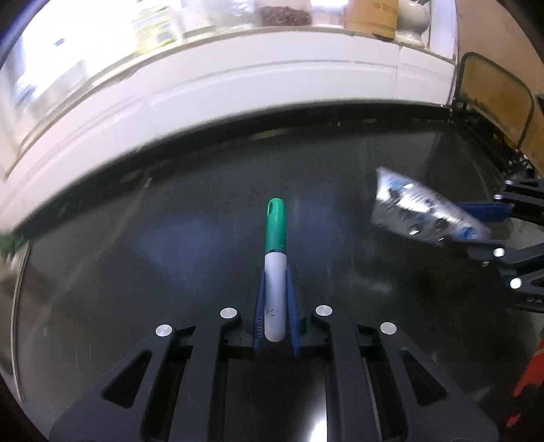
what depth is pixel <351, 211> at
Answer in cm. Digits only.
20.6
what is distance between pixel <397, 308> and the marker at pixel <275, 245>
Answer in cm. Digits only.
11.9
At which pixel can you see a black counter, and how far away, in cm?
<135, 272>, 18.0 centimetres
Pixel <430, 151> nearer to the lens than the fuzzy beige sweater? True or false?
Not in this picture.
